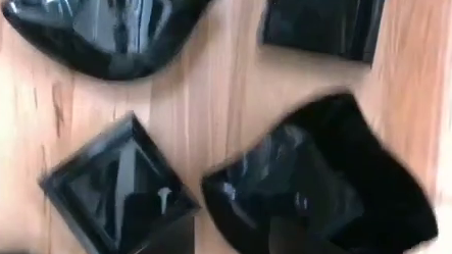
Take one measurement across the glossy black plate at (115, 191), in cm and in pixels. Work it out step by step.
Real span ≈ 6.4 cm
Edge pixels: (71, 228), (165, 161)
Span in the image = √((165 − 71)² + (228 − 161)²) = 115 px
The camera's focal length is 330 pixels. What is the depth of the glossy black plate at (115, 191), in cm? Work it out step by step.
Depth = focal length × real span ÷ span in the image = 330 × 6.4 ÷ 115 = 18.4 cm
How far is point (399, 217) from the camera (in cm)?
15.6
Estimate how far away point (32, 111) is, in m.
0.19
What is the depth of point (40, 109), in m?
0.19
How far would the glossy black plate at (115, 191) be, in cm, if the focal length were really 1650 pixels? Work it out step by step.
Depth = focal length × real span ÷ span in the image = 1650 × 6.4 ÷ 115 = 91.8 cm
